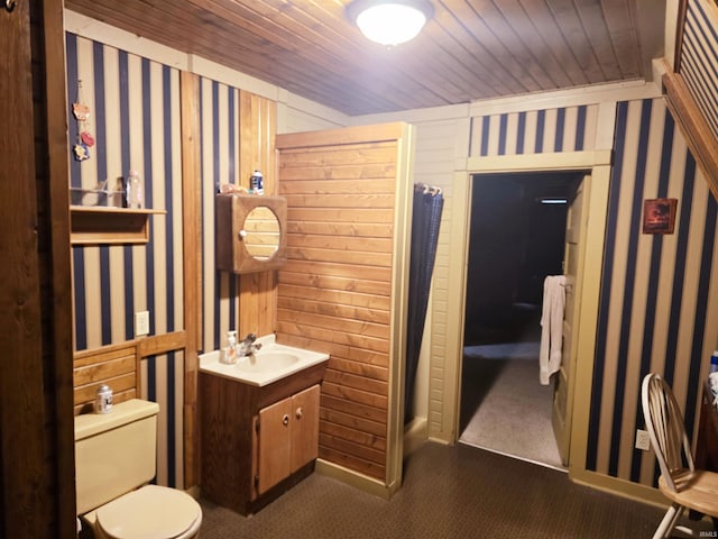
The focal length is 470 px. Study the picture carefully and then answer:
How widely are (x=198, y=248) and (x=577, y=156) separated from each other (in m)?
2.27

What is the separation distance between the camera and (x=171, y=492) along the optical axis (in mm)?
2053

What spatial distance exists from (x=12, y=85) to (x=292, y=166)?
2.08 meters

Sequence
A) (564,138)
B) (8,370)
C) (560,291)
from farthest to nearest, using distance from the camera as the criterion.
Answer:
1. (560,291)
2. (564,138)
3. (8,370)

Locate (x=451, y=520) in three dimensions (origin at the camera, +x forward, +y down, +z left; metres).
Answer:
(2.54, 1.35, -0.50)

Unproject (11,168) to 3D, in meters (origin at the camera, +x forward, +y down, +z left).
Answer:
(0.92, -0.20, 0.68)

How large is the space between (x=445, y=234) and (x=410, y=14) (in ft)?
5.78

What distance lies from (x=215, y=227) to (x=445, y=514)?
6.72ft

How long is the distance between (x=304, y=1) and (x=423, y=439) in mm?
2901

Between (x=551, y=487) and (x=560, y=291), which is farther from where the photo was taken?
(x=560, y=291)

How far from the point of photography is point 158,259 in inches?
94.4

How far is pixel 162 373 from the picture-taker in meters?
2.46

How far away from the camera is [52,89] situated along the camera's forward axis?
0.96 meters

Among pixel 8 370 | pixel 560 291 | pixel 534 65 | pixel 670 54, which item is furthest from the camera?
pixel 560 291

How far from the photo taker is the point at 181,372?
256 centimetres

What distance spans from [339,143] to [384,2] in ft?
3.45

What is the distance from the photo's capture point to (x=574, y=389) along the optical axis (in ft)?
9.59

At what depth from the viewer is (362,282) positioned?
2725 mm

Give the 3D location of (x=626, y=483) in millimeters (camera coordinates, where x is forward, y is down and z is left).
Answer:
(2797, 1271, -1591)

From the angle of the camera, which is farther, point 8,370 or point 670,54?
point 670,54

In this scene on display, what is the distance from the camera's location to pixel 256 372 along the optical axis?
2.75m

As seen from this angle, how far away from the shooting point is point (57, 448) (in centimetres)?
103

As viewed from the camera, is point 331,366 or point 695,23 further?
point 331,366
